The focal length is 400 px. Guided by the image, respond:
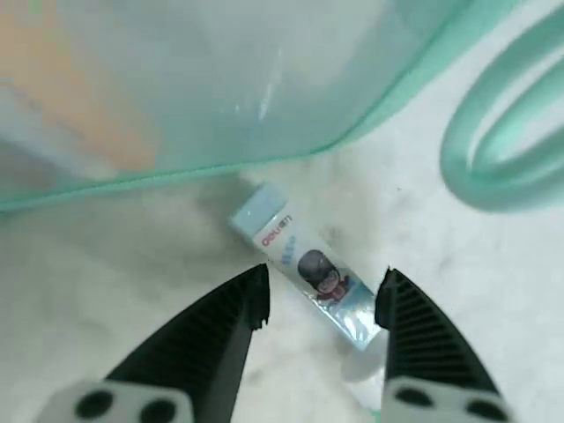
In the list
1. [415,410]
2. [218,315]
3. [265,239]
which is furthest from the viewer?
[265,239]

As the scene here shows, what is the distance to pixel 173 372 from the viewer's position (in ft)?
0.280

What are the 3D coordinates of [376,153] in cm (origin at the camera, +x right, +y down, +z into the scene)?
(3.5, -2.3, 15.9)

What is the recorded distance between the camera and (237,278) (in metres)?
0.124

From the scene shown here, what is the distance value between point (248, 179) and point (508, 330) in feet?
0.439

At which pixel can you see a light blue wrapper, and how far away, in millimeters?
[304, 269], 141 millimeters

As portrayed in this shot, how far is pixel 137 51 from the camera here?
132 mm

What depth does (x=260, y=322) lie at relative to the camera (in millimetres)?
126

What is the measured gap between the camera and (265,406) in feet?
0.512

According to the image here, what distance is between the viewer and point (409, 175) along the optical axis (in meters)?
0.164

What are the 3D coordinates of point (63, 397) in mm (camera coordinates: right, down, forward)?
(-44, 36, 77)

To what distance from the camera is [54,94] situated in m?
0.130

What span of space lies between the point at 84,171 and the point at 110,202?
1.3 centimetres

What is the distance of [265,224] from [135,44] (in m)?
0.073

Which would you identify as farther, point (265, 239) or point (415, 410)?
point (265, 239)

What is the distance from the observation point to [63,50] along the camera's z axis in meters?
0.129

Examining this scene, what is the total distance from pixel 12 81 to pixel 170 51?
5.1 cm

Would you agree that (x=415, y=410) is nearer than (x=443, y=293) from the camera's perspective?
Yes
